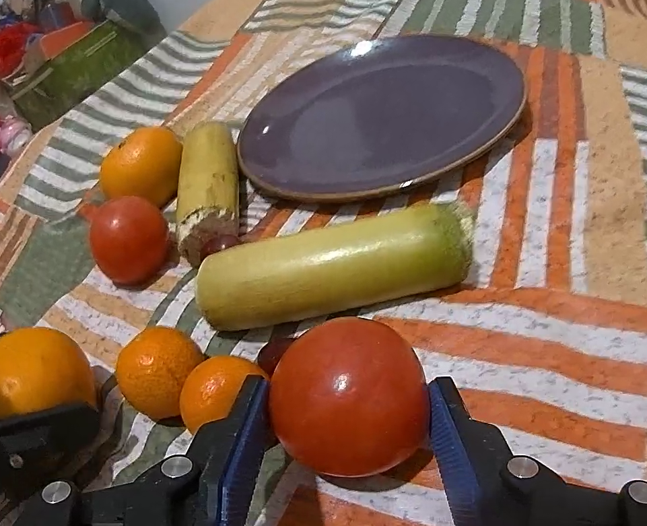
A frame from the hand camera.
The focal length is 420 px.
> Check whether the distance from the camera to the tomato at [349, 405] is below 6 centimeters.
No.
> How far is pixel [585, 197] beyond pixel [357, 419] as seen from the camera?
8.2 centimeters.
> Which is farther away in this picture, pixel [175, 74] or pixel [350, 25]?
Pixel [175, 74].
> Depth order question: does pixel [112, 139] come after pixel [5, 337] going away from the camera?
Yes.
